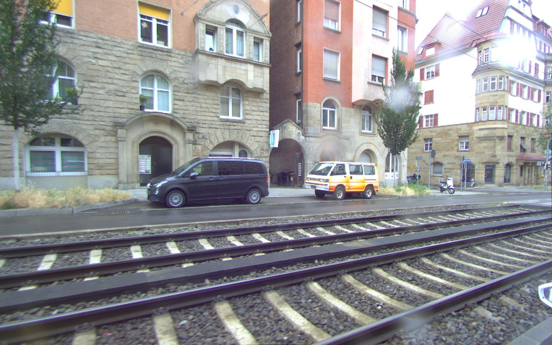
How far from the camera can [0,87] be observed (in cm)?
843

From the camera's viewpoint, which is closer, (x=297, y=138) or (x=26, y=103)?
(x=26, y=103)

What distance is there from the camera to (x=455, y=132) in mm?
36484

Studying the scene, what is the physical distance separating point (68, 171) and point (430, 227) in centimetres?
1489

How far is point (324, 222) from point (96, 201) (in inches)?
305

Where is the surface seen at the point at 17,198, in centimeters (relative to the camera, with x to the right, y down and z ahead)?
(-767, 68, 833)

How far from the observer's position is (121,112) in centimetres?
1355

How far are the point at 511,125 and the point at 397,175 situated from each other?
2233cm

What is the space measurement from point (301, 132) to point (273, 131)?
2.64 metres

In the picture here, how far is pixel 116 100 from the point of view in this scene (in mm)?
13427

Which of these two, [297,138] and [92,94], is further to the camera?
[297,138]

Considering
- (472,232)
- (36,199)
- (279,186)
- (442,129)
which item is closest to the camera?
(472,232)

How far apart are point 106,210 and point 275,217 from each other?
6.19 meters

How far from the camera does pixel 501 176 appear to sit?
35.5m

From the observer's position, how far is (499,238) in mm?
7049

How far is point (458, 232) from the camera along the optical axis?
24.1ft

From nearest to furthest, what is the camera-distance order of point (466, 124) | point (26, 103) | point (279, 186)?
point (26, 103) < point (279, 186) < point (466, 124)

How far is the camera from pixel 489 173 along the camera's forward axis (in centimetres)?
3454

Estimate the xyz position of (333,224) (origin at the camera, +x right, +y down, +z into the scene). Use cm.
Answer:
(159, 137, 809)

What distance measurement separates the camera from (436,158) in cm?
3878

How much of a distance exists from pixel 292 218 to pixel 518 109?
42025 mm

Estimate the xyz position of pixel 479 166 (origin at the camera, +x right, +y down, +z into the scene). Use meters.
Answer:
(24.50, -0.88, 34.35)

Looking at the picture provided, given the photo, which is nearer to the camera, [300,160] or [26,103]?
[26,103]
